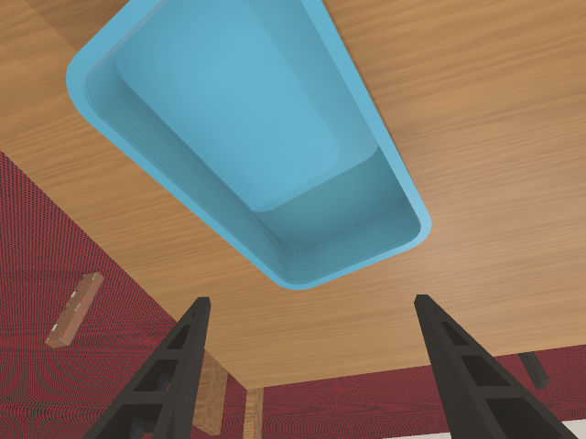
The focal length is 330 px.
fingertips to the tray at (255,131): 14.2 cm
forward reach from the fingertips to point (194,68): 13.4 cm
point (570,172) fingertip range: 26.2 cm
point (153,94) left-right relation to gripper: Left
